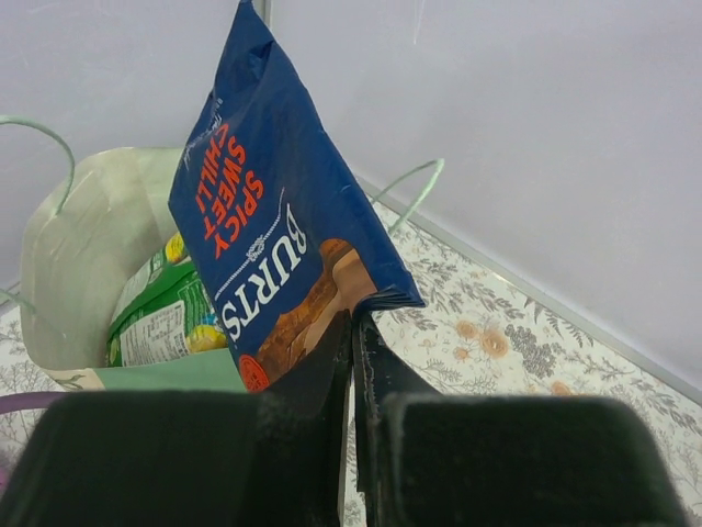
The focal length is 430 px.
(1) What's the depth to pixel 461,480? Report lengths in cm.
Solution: 3.0 cm
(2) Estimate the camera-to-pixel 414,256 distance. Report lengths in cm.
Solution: 64.2 cm
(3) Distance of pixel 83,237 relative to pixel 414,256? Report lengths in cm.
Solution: 44.0 cm
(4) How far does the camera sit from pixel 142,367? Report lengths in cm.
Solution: 22.0 cm
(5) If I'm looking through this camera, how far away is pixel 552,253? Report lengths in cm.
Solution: 61.4 cm
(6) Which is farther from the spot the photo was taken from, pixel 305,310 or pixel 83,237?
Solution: pixel 83,237
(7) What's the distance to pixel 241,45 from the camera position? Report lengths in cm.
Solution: 17.4 cm
